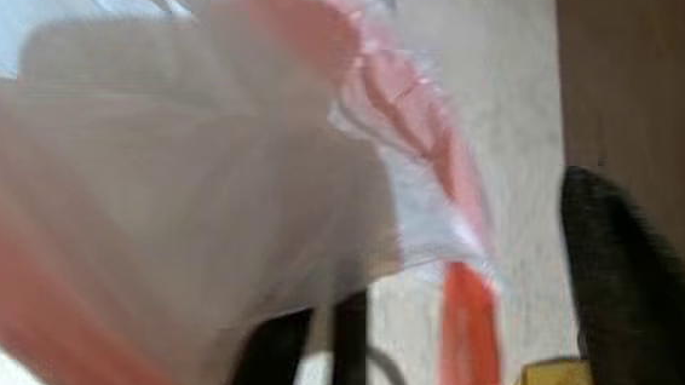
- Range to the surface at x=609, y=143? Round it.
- approximately 41 centimetres
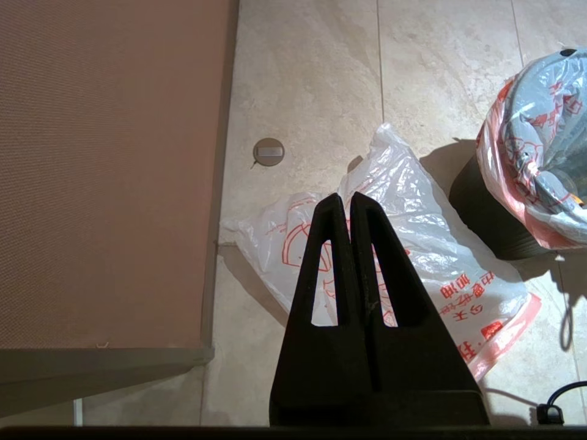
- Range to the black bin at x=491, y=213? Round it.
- approximately 54 centimetres
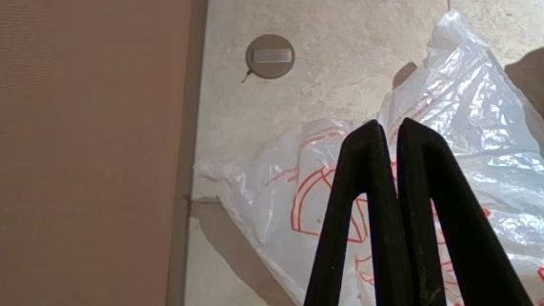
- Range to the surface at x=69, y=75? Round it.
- approximately 39 centimetres
